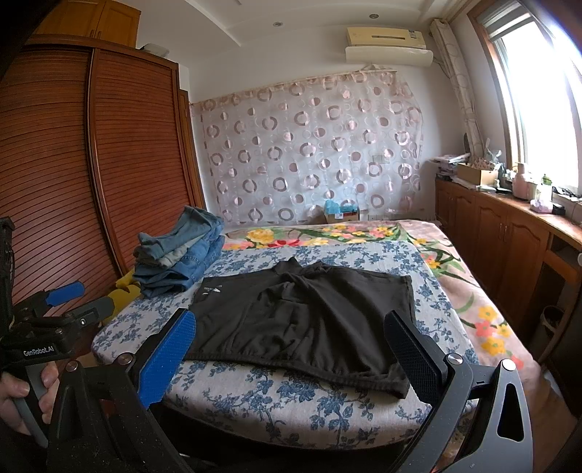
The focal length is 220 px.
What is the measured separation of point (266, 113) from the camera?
1.99m

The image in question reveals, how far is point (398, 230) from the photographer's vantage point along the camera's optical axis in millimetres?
1225

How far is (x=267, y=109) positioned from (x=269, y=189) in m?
0.87

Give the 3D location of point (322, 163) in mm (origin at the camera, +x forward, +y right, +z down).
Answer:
(2107, 325, -884)

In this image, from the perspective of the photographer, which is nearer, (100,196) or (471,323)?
(471,323)

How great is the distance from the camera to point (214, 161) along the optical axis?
7.489 ft

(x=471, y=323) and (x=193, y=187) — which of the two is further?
(x=193, y=187)

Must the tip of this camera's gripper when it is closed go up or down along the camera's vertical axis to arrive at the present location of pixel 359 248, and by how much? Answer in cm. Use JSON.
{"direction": "up", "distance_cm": 4.4}

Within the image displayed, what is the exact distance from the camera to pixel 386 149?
1.92 metres

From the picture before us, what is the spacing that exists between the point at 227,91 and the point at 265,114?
0.57 m

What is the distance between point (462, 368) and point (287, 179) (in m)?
2.31

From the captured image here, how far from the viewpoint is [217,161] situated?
2.28 meters

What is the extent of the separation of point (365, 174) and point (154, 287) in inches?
84.88

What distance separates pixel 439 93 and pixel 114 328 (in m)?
2.87

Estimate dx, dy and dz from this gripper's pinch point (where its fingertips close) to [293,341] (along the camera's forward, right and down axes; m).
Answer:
(0.081, 0.003, 0.050)

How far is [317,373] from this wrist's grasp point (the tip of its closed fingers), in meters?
0.08

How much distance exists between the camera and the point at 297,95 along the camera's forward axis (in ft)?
6.12

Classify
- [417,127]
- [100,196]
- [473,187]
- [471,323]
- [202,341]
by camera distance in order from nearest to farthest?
1. [202,341]
2. [471,323]
3. [100,196]
4. [473,187]
5. [417,127]

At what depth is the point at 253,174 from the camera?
2.26 meters

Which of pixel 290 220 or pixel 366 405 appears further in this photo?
pixel 290 220

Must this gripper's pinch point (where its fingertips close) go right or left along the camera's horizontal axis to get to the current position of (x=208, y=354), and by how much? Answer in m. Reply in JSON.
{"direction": "left", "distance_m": 0.084}

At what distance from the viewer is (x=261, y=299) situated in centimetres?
28.6

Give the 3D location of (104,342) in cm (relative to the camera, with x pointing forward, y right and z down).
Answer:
(22.4, -26.4, 12.8)

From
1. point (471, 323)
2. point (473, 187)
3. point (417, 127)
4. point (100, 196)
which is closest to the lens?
point (471, 323)

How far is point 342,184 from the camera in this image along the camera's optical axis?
2156 millimetres

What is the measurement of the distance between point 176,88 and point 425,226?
1.86 m

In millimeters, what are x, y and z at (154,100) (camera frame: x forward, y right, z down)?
(973, -825, -929)
